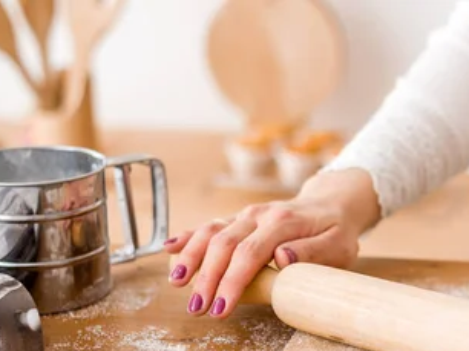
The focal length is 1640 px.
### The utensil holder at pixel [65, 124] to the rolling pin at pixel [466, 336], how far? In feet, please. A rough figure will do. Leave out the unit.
3

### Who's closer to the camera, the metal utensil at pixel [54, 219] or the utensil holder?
metal utensil

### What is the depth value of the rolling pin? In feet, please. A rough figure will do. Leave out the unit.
4

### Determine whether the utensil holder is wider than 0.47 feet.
no

